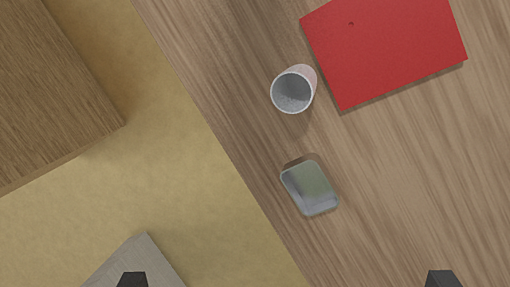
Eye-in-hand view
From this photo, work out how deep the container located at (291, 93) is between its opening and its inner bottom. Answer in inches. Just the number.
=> 2
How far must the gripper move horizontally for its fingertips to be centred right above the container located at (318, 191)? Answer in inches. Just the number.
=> 5
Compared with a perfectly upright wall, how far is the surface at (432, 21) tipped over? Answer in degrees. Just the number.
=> 90
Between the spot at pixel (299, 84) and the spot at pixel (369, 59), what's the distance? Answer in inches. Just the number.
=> 3
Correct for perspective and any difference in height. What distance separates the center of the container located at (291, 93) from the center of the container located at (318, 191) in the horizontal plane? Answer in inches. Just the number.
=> 5
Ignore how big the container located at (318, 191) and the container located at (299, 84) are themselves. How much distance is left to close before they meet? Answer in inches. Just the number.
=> 3
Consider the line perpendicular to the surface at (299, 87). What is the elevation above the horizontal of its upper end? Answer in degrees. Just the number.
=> 90
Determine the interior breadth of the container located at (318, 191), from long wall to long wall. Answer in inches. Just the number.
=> 2
